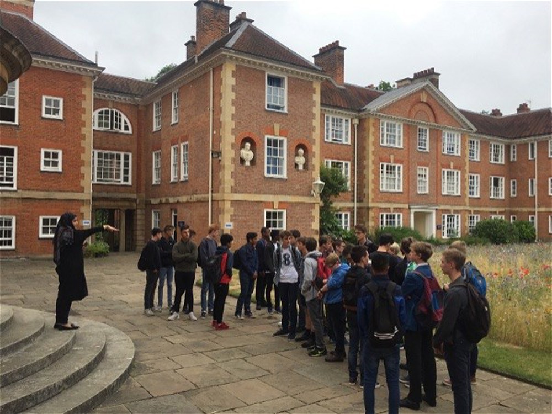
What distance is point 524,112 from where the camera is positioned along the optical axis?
44281mm

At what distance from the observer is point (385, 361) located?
513 cm

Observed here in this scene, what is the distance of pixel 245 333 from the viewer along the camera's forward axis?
28.9 ft

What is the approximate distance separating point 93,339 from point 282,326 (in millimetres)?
3318

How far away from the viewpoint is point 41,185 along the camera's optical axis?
2230cm

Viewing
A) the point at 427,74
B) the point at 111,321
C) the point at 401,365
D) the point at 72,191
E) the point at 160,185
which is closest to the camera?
the point at 401,365

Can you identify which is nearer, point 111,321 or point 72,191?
point 111,321

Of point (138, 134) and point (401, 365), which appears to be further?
point (138, 134)

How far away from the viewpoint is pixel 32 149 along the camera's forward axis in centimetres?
2219

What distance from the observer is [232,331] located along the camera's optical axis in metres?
8.91

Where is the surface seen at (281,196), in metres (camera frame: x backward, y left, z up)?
(-23.28, -0.26, 0.51)

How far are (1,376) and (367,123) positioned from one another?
28052mm

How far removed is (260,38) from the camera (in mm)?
24766

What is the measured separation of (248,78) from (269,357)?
17.4m

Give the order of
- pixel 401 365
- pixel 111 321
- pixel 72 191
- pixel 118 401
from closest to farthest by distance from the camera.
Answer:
pixel 118 401 < pixel 401 365 < pixel 111 321 < pixel 72 191

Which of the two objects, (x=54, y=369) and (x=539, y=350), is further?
(x=539, y=350)

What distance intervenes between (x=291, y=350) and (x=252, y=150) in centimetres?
1595

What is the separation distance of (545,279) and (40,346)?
12.4 metres

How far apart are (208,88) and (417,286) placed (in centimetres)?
1925

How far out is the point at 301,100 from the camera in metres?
24.3

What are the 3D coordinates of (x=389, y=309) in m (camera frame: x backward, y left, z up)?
(-5.04, -1.22, -1.10)

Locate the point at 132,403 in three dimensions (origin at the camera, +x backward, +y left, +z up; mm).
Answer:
(-5461, 1665, -2281)

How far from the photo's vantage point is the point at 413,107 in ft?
108
